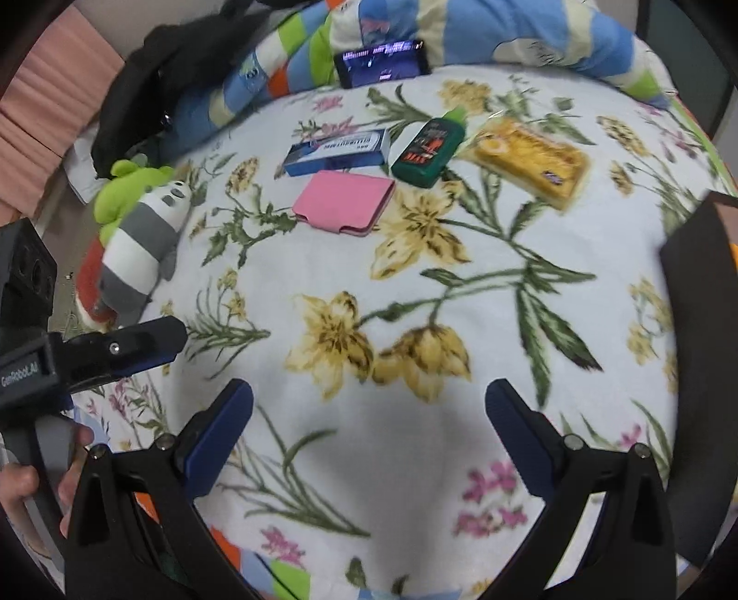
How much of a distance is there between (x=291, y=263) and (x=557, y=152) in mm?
327

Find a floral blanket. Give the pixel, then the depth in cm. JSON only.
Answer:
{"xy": [415, 462], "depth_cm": 20.3}

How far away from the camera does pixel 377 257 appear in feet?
0.89

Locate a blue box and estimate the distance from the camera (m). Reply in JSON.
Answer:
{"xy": [337, 151], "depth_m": 0.310}

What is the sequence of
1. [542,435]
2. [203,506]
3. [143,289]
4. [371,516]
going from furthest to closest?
[143,289]
[203,506]
[371,516]
[542,435]

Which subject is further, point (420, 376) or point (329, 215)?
point (329, 215)

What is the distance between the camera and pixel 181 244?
1.299ft

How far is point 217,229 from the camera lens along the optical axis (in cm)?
37.2

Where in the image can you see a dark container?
(701,323)

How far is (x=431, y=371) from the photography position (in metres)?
0.22

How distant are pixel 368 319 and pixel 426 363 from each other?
66mm

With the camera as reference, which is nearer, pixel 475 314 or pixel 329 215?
pixel 475 314

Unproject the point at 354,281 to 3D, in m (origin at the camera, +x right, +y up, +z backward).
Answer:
(-0.016, 0.020, -0.272)

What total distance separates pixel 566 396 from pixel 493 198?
20.0 cm

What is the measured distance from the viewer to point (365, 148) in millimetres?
297

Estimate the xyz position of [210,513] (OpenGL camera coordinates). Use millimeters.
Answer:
(-198, -262, -233)

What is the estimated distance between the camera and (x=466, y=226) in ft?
0.84

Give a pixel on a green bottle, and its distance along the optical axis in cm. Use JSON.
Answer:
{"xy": [428, 153], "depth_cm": 27.6}

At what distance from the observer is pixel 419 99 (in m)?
0.34

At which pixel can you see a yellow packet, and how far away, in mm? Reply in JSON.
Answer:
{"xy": [531, 162], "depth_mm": 236}

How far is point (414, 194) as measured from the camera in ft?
0.94

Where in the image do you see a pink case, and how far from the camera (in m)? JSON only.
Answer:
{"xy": [344, 203], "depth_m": 0.293}

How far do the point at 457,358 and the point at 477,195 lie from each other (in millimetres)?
166
